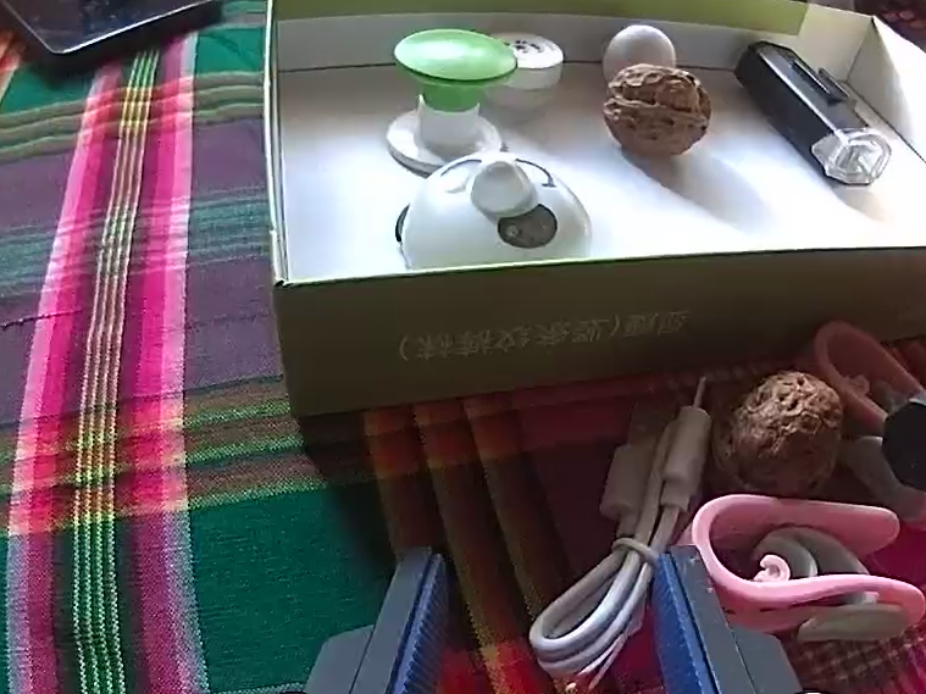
Camera-wise, the walnut located at column 660, row 107 or the box located at column 898, row 267, which is closer?
The box
Camera distance of the white ball?
23.0 cm
The walnut located at column 660, row 107 width?
3.2 cm
